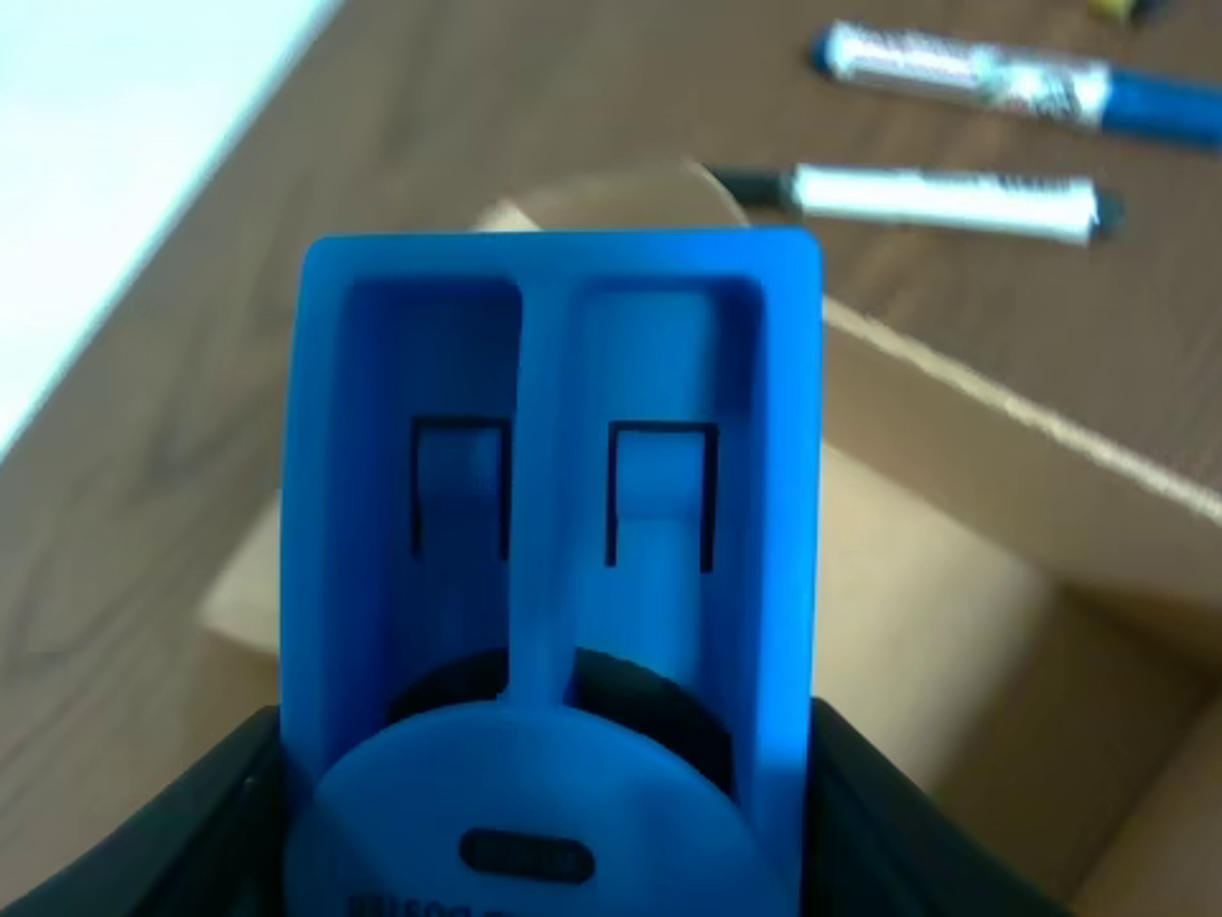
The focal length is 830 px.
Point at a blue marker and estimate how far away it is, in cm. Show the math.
Position in the image: (1073, 90)
Edge pixels: (1025, 112), (1035, 52)
Span in the image = √((1035 − 1025)² + (112 − 52)²) = 61 px
Actual span ≈ 2.1 cm
Depth = focal length × actual span / span in the image = 830 × 2.1 / 61 = 28.6 cm
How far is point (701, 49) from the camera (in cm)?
35.0
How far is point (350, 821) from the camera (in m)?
0.078
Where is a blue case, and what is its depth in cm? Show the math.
Position in the image: (553, 436)
Edge pixels: (283, 573), (813, 573)
Span in the image = 813 − 283 = 530 px
Actual span ≈ 5.0 cm
Depth = focal length × actual span / span in the image = 830 × 5.0 / 530 = 7.8 cm
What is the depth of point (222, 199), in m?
0.430
